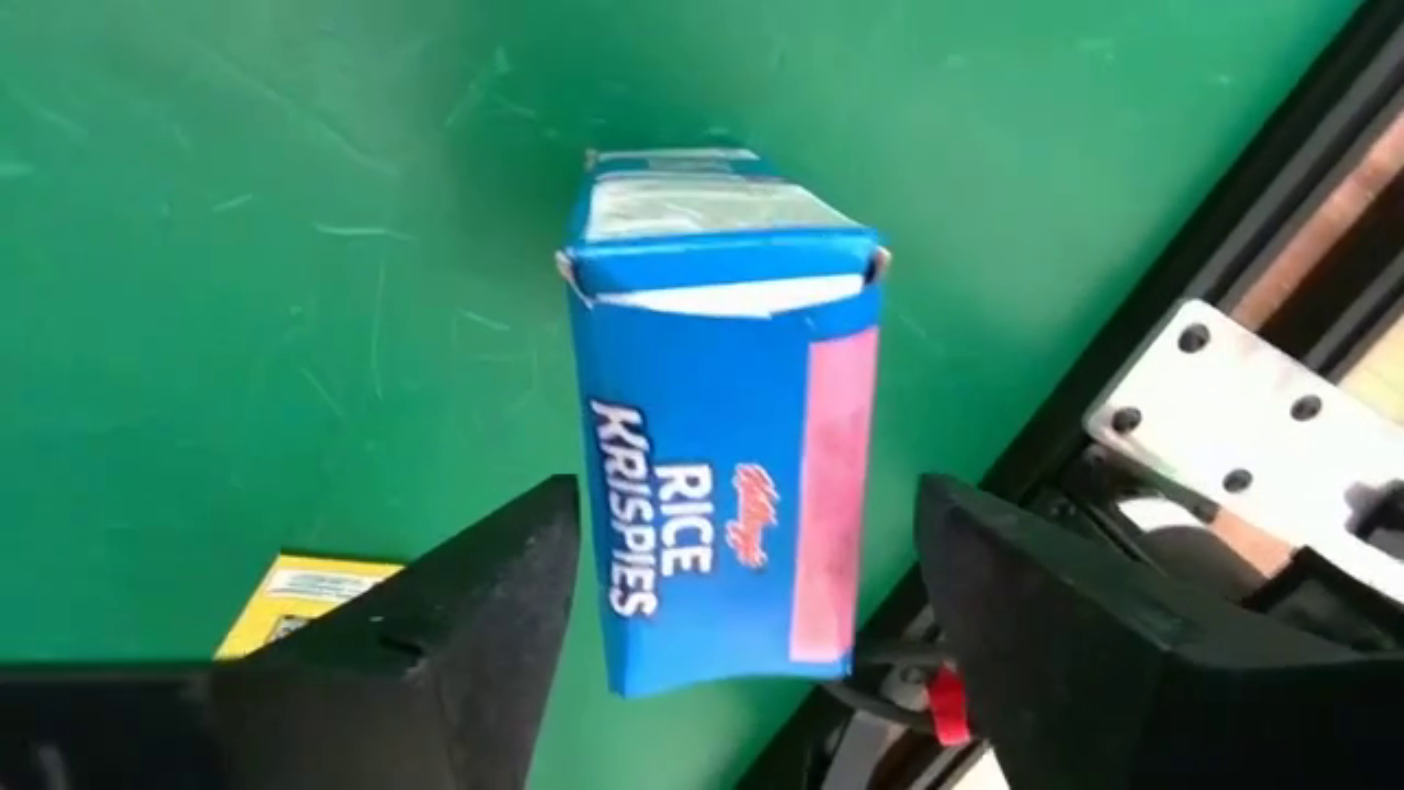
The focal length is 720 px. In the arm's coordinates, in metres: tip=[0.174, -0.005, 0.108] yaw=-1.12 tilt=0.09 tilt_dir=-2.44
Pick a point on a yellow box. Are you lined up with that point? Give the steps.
Yellow box: pixel (310, 584)
Where the gripper would land: (764, 513)
Error right in the picture ≈ -0.132 m
Error up in the picture ≈ -0.092 m
Picture right, in the arm's axes = (cos(yaw), sin(yaw)) = (cos(-1.12), sin(-1.12)) = (0.436, -0.900)
Picture up, in the arm's axes = (-sin(yaw), cos(yaw)) = (0.900, 0.436)
Move = error right · picture right + error up · picture up = -0.132 · (0.436, -0.900) + (-0.092) · (0.900, 0.436) = (-0.140, 0.079) m
New position = tip + move = (0.174, -0.005) + (-0.140, 0.079) = (0.034, 0.074) m
Distance to move = √((-0.140)² + 0.079²) = 0.161 m
Lined up (within 0.02 m)? 0.161 ≥ 0.02, so no
